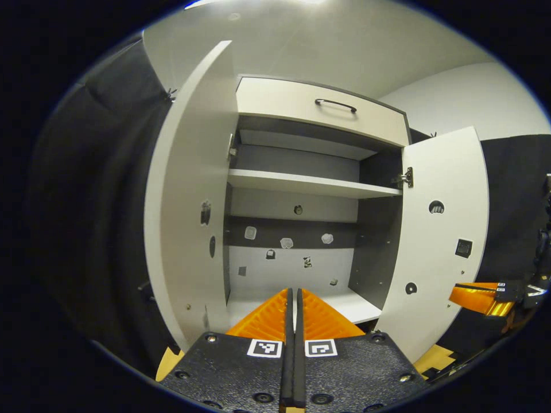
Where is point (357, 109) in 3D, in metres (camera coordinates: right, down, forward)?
(0.220, -0.314, 0.413)

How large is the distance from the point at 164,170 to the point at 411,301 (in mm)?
561

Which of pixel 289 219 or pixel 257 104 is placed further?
pixel 289 219

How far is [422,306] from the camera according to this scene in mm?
271

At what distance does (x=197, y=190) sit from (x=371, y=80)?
7.760 feet

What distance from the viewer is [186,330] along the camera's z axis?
12.3 centimetres

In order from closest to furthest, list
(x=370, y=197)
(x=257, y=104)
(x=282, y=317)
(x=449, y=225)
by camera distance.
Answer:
(x=282, y=317), (x=449, y=225), (x=257, y=104), (x=370, y=197)

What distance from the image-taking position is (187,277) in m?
0.159

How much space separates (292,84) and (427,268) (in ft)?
2.089

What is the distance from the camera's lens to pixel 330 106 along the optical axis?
402 mm

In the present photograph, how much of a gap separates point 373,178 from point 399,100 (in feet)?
5.511

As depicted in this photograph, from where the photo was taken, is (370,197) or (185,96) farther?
(370,197)

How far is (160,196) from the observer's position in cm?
11.2

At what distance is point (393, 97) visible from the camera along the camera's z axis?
139.4 centimetres

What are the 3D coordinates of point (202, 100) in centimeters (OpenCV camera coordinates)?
(-7.8, -12.1, 14.6)

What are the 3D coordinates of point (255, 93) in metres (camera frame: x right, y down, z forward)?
(-0.061, -0.320, 0.376)

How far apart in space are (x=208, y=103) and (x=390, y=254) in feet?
1.942

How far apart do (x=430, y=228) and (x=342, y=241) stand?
1.305 ft

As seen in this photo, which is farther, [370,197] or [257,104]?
[370,197]

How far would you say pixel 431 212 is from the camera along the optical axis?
31.4cm

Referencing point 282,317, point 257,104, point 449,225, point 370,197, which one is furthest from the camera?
point 370,197

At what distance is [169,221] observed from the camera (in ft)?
0.415

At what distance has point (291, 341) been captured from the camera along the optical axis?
0.072 metres
